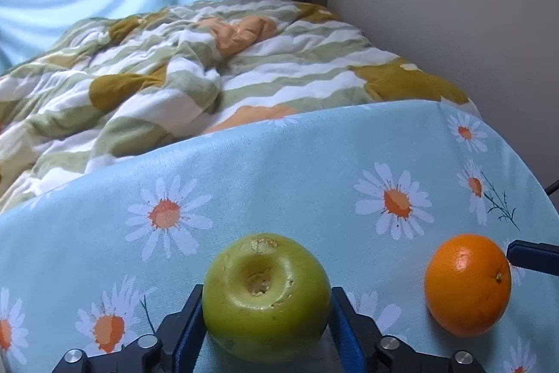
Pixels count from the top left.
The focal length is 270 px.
To approach the green apple from the side away from the orange at pixel <468, 283>, do I come in from the right or left, in the camera view?
=> left
Picture this frame reflected across its horizontal center line. On which side of the orange at pixel <468, 283>, left or right, does the green apple land?
=> left
